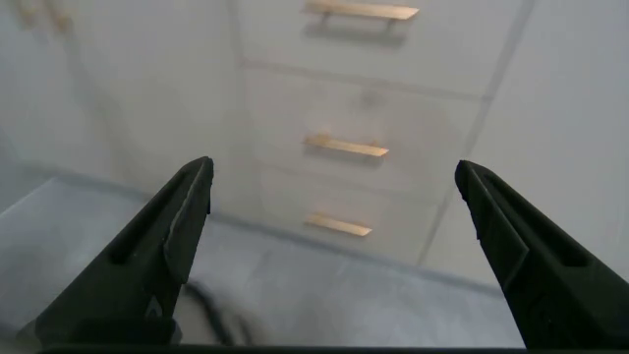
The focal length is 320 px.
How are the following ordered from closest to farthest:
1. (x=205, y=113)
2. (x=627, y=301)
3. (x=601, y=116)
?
(x=627, y=301), (x=601, y=116), (x=205, y=113)

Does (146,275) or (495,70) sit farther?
(495,70)

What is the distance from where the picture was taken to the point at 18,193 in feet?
3.441

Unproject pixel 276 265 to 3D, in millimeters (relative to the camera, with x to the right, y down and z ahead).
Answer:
(-99, 246, 874)

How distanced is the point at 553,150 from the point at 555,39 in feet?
0.599

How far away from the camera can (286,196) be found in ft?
2.551

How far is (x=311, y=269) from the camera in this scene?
33.77 inches

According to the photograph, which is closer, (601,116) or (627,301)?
(627,301)

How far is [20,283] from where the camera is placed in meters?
0.853

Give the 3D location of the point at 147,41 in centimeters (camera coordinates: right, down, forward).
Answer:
(-30.7, -24.7, 59.3)

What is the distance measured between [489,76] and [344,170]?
310 millimetres

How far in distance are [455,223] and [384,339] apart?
0.311m

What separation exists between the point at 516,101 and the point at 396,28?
211mm

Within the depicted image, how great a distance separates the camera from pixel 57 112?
81.7 centimetres

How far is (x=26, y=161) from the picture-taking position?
1048 millimetres

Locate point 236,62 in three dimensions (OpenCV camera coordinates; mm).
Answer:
(-136, -199, 568)

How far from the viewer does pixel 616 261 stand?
622 mm

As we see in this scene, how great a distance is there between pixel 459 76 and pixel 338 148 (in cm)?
24.4

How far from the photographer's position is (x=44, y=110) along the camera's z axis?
82.9cm

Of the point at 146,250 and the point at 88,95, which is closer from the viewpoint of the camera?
the point at 146,250

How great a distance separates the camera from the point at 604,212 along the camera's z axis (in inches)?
21.92

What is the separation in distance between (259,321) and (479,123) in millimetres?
639

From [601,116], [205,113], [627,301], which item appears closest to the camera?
[627,301]
